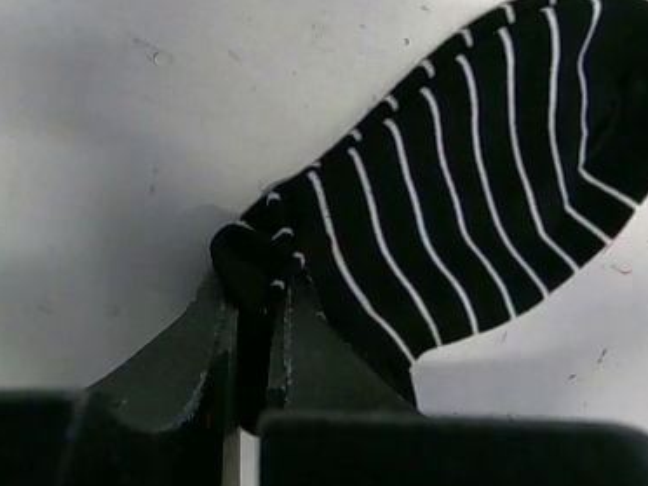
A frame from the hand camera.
(1) Range to the fabric located at (509,157)?
(1) 4.2 centimetres
(2) 2.0 centimetres
(3) 8.7 centimetres
(4) 18.2 centimetres
Solution: 4
(2) How far to the side of the end effector does the fabric located at (509,157) lie?
(1) 6.2 centimetres to the left
(2) 6.2 centimetres to the right
Solution: 2
